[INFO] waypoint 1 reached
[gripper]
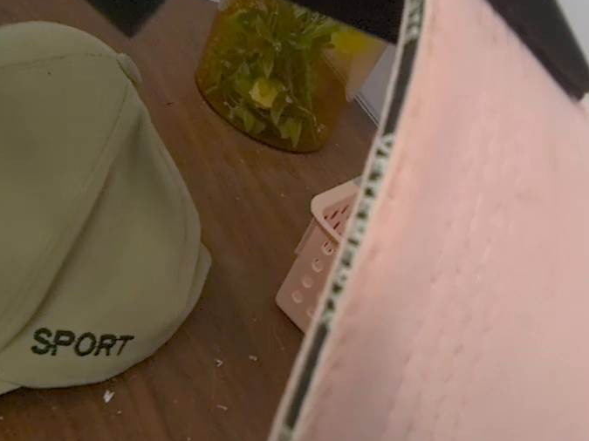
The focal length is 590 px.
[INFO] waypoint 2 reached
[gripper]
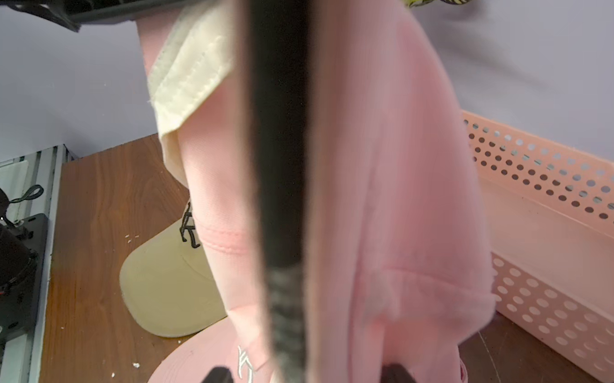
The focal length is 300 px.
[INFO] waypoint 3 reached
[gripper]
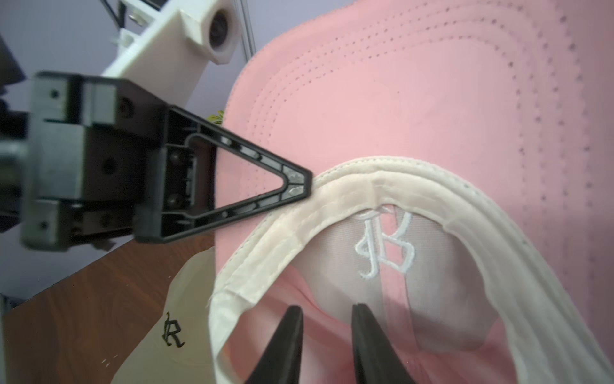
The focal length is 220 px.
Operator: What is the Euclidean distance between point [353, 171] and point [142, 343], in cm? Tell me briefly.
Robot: Somewhere around 47.9 centimetres.
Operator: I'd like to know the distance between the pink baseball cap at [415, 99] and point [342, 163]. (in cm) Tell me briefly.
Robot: I'd say 4.3 centimetres.
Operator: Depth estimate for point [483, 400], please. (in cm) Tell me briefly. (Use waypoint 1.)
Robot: Close to 9.7 centimetres.
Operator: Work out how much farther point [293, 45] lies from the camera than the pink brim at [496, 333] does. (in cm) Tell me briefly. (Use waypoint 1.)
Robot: Roughly 43.6 centimetres.
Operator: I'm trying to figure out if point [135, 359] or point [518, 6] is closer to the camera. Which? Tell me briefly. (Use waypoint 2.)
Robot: Point [135, 359].
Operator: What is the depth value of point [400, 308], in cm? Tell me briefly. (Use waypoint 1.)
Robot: Maybe 8.7 centimetres.
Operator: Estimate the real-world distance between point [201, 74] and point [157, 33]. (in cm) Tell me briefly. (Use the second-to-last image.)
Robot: My estimate is 2.6 centimetres.
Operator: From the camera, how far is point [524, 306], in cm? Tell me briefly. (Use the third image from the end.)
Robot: Roughly 10.4 centimetres.
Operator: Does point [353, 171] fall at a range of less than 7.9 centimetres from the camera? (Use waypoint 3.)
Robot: no
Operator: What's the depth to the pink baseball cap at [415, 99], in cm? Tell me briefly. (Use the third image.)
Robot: Its depth is about 10.2 centimetres.
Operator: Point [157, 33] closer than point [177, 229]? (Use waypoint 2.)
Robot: yes
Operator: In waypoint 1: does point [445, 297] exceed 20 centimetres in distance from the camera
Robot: no
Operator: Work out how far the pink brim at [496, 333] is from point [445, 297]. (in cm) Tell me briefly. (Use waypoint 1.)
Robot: Roughly 1.5 centimetres.
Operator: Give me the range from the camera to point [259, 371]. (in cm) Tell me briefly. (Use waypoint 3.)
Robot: Looks like 6.1 centimetres.
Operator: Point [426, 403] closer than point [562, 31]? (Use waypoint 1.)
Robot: yes
